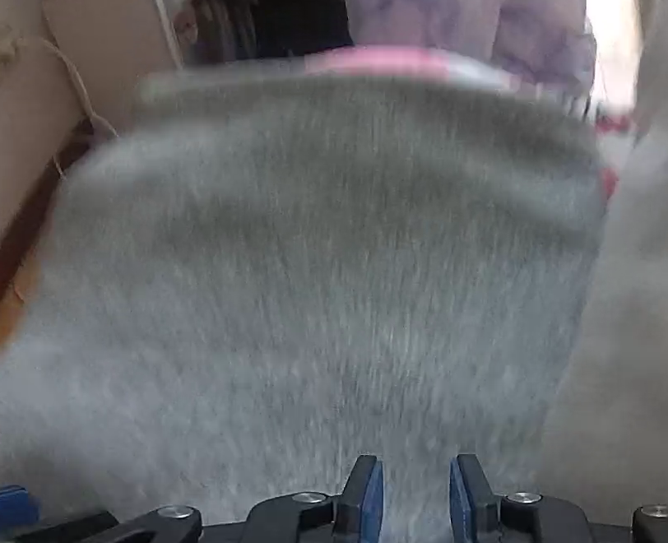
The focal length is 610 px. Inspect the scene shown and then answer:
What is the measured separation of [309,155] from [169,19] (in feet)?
2.802

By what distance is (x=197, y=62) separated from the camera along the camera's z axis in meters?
1.063

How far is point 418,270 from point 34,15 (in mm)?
1019

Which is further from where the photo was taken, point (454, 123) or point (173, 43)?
point (173, 43)

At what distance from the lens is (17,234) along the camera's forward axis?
97.4 cm

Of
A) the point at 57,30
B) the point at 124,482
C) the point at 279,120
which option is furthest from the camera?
the point at 57,30

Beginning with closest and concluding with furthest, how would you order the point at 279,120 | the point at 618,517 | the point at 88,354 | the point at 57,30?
the point at 618,517 → the point at 88,354 → the point at 279,120 → the point at 57,30

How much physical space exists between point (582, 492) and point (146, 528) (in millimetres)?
85

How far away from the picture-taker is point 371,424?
6.86 inches

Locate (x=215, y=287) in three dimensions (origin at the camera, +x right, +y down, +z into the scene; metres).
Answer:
(-0.041, 0.005, 0.211)

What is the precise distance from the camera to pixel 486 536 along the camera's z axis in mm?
88

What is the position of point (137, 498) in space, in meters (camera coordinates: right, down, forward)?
(-0.059, 0.064, 0.165)

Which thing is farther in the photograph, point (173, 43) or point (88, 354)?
point (173, 43)

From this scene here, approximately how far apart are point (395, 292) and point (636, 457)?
0.360 ft

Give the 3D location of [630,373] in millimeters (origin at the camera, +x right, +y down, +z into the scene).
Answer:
(59, 20, 111)

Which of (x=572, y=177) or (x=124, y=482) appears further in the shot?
(x=572, y=177)

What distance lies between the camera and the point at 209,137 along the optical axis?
24.6cm

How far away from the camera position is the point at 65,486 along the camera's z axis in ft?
0.551

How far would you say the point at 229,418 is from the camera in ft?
0.592

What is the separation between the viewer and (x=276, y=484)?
6.50 inches

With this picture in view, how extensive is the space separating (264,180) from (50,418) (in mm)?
114

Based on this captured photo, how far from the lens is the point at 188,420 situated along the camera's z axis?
181 mm

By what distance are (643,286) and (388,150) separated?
0.126 m
